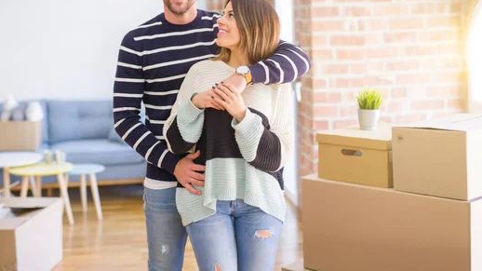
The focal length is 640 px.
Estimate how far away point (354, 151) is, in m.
2.254
